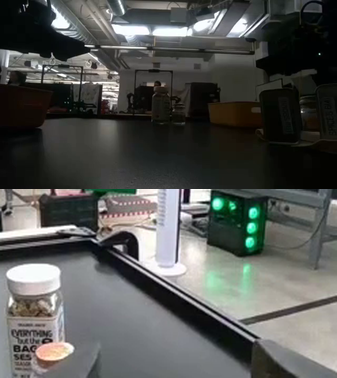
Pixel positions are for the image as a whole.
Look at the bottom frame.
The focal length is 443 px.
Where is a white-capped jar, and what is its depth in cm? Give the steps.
Position in the image: (33, 322)
Edges: (9, 328), (63, 322)
Apparent size = √((63 − 9)² + (328 − 322)²) = 54 px
Physical size ≈ 4.7 cm
Distance = focal length × physical size / apparent size = 443 × 4.7 / 54 = 38.6 cm
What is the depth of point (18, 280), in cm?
37.2
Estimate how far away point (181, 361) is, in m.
0.496
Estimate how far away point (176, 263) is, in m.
3.461
